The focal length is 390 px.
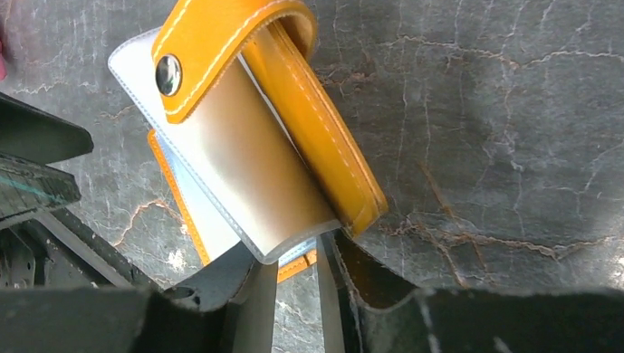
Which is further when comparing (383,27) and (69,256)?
(69,256)

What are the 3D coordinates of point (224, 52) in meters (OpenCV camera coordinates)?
(-0.018, -0.025, 0.079)

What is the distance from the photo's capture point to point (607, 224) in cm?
10.9

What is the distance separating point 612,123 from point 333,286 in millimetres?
89

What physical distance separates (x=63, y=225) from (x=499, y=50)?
1.060 ft

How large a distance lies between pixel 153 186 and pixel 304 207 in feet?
0.493

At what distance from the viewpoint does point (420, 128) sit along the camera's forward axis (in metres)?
0.136

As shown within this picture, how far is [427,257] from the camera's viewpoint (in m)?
0.138

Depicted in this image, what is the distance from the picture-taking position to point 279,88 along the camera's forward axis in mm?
101

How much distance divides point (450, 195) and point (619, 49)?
60 millimetres

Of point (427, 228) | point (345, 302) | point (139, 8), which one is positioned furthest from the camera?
point (139, 8)

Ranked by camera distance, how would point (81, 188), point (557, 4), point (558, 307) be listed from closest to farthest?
point (558, 307) < point (557, 4) < point (81, 188)

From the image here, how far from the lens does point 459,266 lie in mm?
132

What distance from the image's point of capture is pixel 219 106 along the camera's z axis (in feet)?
0.342

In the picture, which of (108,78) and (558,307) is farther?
(108,78)

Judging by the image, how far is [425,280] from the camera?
0.138 metres

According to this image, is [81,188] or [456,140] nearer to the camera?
[456,140]

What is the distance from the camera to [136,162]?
0.761 feet

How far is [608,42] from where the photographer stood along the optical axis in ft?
0.350

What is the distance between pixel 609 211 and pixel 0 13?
45.0 centimetres

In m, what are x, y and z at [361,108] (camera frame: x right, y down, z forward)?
(0.019, -0.026, 0.148)

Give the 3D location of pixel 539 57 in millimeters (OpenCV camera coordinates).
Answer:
(66, -35, 115)
